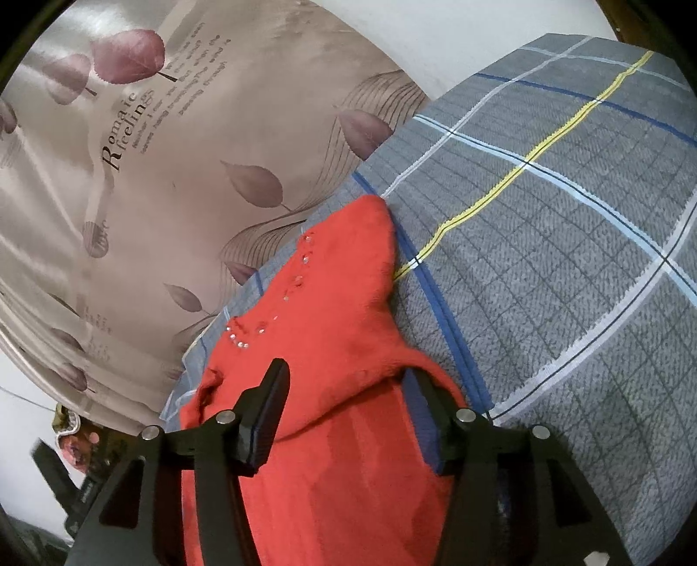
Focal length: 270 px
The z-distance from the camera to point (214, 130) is 24.4 cm.
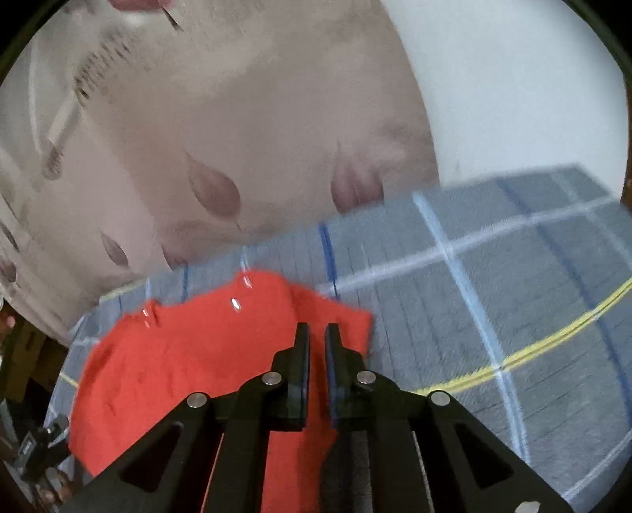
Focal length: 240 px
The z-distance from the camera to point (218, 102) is 17.5 cm.
